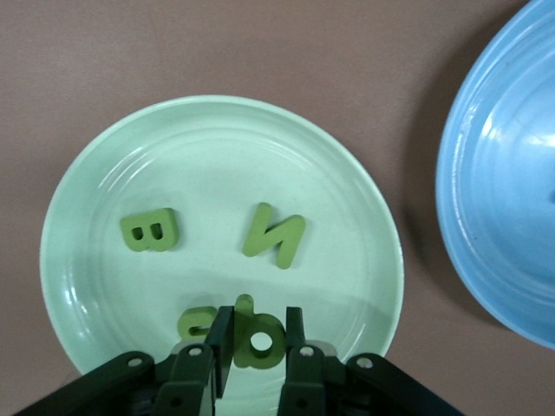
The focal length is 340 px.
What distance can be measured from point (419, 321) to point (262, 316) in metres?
0.111

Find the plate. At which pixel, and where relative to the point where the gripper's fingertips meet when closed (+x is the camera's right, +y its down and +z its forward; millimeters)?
(347, 191), offset (47, -73, 18)

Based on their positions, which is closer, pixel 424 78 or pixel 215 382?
pixel 215 382

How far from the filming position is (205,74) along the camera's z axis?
18.9cm

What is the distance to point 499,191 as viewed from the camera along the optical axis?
0.614 feet

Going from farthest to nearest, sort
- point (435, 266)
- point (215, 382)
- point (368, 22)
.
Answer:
point (435, 266) → point (368, 22) → point (215, 382)

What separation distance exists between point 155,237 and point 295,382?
13.1 cm

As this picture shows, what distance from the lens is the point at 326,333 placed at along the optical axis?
0.679 ft

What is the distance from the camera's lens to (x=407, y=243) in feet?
0.655

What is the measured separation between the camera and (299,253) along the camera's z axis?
20.0cm

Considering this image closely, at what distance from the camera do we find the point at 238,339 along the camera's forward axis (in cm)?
15.0

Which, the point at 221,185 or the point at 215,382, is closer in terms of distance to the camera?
the point at 215,382

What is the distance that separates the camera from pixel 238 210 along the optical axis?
19.7 cm

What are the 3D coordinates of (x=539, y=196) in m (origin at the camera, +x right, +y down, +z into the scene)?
(0.146, -0.009, 0.187)

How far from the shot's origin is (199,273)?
205 mm

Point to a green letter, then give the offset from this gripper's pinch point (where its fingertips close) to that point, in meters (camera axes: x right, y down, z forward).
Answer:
(260, 340), offset (0.001, -0.002, -0.008)

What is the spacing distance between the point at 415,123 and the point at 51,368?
0.282m

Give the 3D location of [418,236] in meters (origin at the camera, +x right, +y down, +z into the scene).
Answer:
(0.082, 0.015, 0.198)

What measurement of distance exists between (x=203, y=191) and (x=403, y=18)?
0.145 meters
